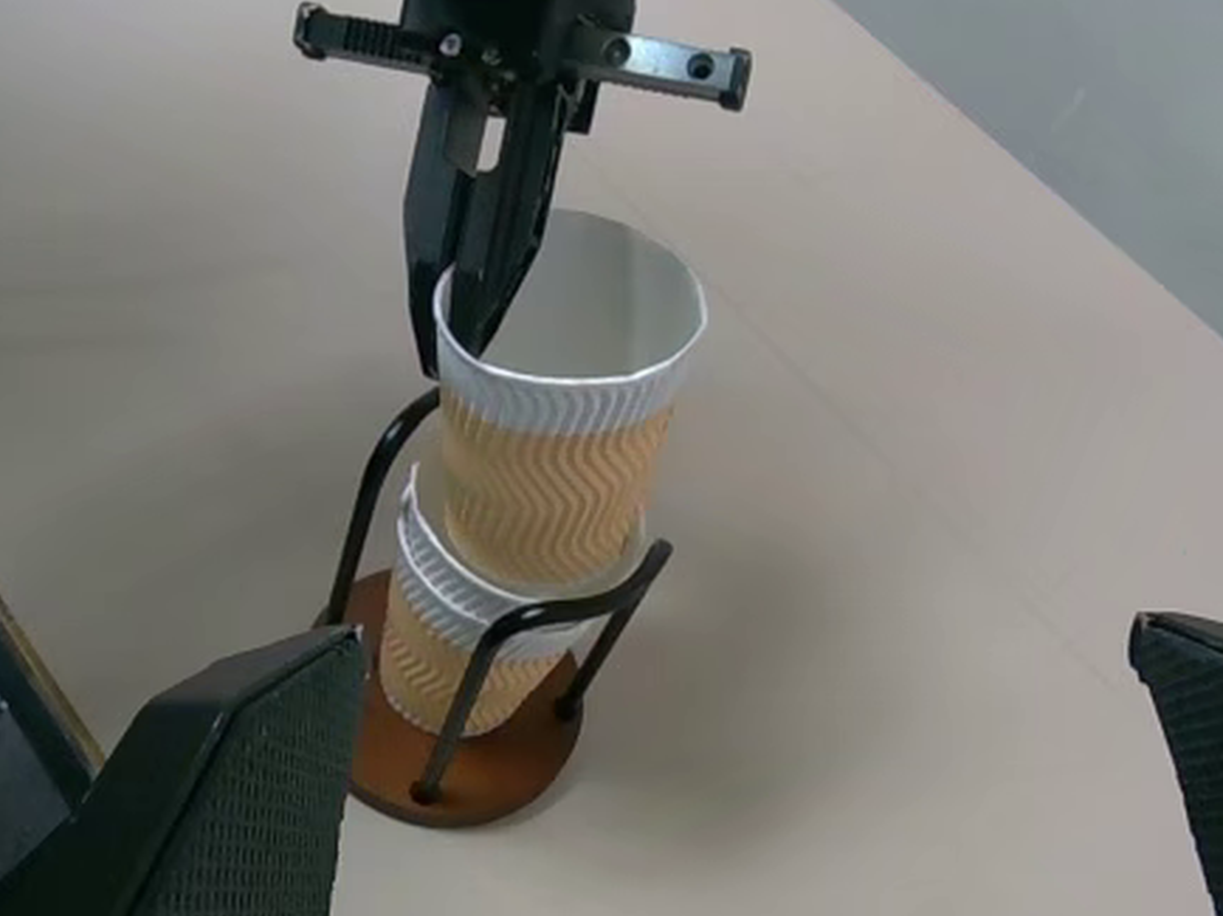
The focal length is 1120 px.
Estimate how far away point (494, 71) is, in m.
0.265
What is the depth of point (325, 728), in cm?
9.4
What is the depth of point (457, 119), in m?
0.276
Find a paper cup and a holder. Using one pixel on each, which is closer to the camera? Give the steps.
Paper cup: pixel (562, 412), depth ≈ 26.7 cm
Holder: pixel (505, 770), depth ≈ 37.8 cm
Compare the depths: 26.7 < 37.8
Closer to the camera: paper cup
